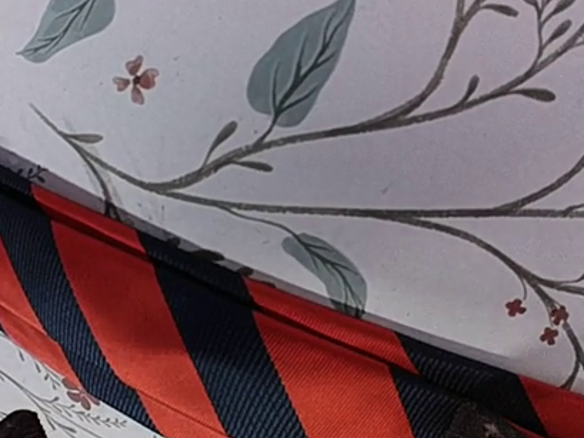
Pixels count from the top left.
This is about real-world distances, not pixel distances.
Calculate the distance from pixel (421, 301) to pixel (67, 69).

9.9 cm

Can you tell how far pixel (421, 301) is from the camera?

9.8 cm

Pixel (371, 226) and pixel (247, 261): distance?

2.9 cm

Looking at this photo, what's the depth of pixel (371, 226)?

9.7 cm

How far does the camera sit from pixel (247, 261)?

10.8 cm

